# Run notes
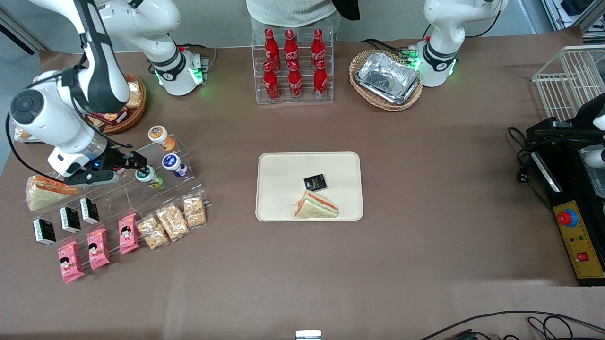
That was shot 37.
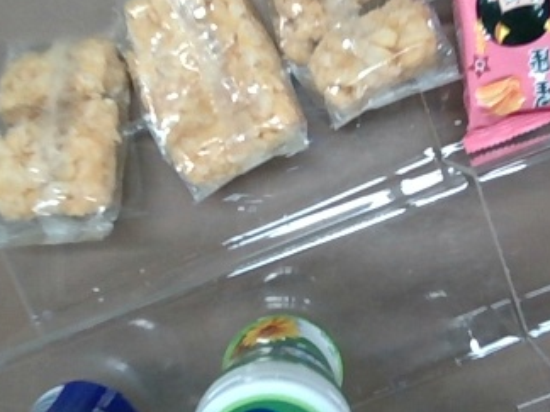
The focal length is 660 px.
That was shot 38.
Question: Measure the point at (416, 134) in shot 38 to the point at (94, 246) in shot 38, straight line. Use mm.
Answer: approx. 190mm

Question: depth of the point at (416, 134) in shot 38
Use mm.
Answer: approx. 356mm

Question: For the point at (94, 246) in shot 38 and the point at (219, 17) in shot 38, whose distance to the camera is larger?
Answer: the point at (94, 246) in shot 38

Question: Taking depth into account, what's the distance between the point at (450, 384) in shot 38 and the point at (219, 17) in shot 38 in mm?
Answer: approx. 237mm

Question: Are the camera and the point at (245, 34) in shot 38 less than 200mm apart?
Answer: no

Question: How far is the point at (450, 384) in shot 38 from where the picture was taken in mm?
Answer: approx. 368mm

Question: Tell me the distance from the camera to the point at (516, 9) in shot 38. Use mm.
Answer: approx. 284mm

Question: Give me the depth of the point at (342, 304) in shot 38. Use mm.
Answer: approx. 368mm

